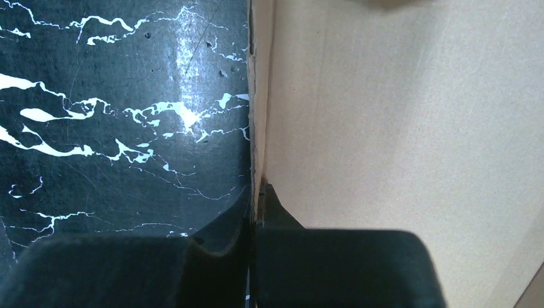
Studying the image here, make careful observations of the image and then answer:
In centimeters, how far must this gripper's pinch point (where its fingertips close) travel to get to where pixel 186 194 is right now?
4.1

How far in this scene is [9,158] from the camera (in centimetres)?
14.4

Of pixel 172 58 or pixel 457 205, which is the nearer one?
pixel 172 58

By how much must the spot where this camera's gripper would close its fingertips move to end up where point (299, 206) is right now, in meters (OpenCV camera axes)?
(0.023, 0.011, 0.009)

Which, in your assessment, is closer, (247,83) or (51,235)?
(247,83)

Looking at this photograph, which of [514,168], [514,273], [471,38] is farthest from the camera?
[514,273]

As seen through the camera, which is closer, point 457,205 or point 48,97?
point 48,97

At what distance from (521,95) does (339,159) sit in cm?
9.4

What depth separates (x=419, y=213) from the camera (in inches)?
6.38

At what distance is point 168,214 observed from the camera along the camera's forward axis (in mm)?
159

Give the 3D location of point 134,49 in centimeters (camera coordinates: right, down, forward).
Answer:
(-6.3, -4.9, 12.5)

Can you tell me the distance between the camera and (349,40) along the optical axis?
0.124 m

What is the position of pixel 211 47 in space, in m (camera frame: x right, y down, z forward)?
(-0.028, -0.050, 0.126)

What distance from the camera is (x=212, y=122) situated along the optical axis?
5.48 inches

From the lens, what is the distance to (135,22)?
0.121 meters

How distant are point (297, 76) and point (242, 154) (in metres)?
0.049

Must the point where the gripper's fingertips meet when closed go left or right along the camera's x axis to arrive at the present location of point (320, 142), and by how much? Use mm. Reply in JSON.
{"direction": "right", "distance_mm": 32}

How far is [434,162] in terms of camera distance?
0.149 metres

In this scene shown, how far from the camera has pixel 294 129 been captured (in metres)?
0.140

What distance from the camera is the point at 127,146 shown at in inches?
5.63

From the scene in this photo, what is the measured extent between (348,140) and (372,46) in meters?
0.046

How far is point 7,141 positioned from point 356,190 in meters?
0.185

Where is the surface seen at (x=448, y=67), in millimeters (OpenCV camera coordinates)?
(83, -42, 130)

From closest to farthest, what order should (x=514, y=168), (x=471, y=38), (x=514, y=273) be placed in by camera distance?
1. (x=471, y=38)
2. (x=514, y=168)
3. (x=514, y=273)

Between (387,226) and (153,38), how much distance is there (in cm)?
16.0

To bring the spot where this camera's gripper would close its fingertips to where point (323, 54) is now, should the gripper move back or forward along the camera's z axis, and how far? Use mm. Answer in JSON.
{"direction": "back", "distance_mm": 23}

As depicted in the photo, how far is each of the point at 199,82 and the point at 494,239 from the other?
19.7 cm
